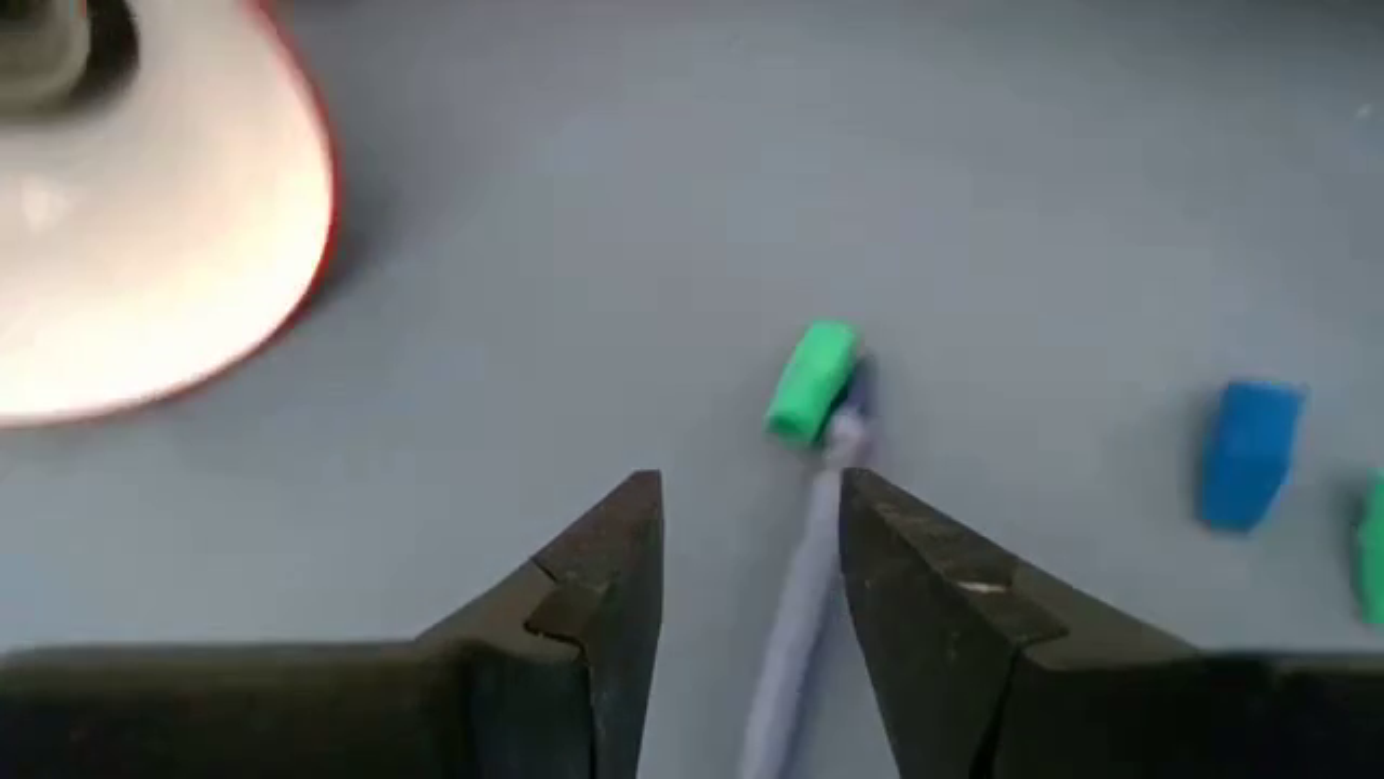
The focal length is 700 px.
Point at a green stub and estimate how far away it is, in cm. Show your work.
Location: (816, 384)
Endpoints: (783, 437), (844, 325)
Size in pixels = √((844 - 783)² + (437 - 325)²) = 128 px
Physical size ≈ 2.4 cm
Distance = focal length · physical size / size in pixels = 700 · 2.4 / 128 = 13.1 cm
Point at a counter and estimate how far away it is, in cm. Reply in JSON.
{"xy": [647, 217], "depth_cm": 15.2}
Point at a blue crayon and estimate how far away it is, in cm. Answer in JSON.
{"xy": [799, 606], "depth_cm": 12.8}
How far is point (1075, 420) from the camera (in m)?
0.12
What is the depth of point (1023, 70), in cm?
14.1
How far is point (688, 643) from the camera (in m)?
0.13
